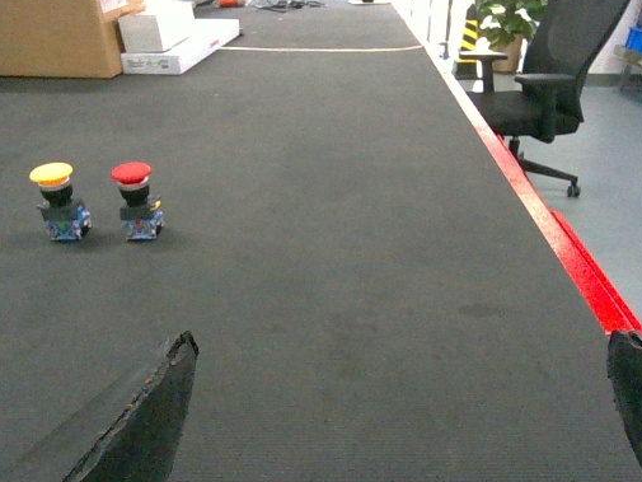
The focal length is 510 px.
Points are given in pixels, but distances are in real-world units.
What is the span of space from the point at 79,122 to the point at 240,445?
0.760 metres

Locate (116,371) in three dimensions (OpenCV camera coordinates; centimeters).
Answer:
(-15.4, 9.9, 39.5)

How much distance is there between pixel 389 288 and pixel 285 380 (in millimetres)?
144

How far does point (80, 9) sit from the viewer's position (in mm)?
1082

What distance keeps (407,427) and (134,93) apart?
94.5 centimetres

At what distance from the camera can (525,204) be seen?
2.075 feet

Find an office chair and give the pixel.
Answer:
(561,50)

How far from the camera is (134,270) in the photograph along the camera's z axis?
510 millimetres

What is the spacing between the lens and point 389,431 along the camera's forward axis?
34.2 centimetres

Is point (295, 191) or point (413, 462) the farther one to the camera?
point (295, 191)

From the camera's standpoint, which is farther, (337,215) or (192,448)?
(337,215)

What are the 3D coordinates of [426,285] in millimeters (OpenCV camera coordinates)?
(100, 42, 480)

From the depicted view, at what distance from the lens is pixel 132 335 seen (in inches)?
16.94

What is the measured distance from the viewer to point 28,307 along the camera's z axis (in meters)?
0.464

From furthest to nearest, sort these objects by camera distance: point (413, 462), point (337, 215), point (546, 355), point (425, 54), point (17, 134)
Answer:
point (425, 54), point (17, 134), point (337, 215), point (546, 355), point (413, 462)

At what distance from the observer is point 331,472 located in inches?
12.63

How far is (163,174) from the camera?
71.5 cm

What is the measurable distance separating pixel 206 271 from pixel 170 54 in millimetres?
841
